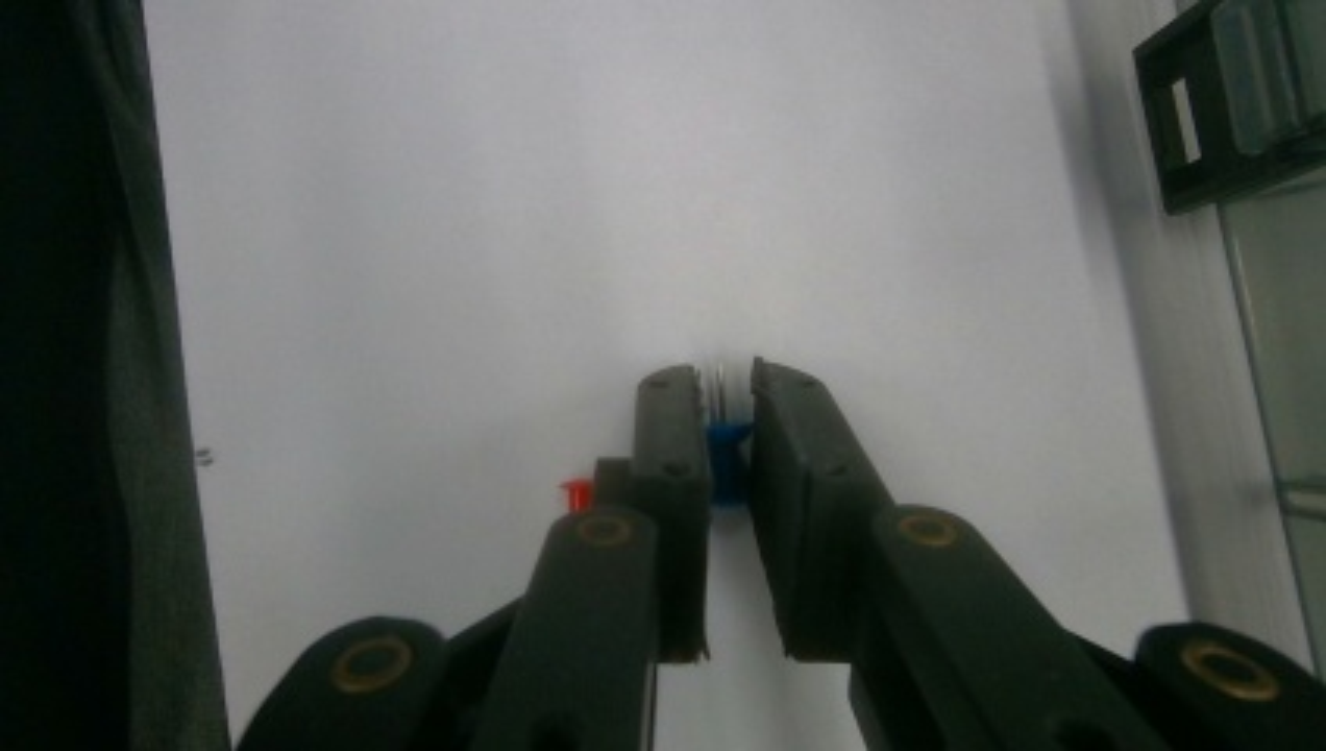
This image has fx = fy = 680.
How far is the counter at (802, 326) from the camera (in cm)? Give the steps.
Physical span ≈ 17.5 cm
Edges: (189, 366), (1231, 299)
Span in pixels = √((1231 − 189)² + (366 − 299)²) = 1044 px
Distance = focal length × physical span ÷ span in pixels = 680 × 17.5 ÷ 1044 = 11.4 cm
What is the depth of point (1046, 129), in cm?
11.3
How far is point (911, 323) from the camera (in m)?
0.112
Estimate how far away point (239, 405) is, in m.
0.116
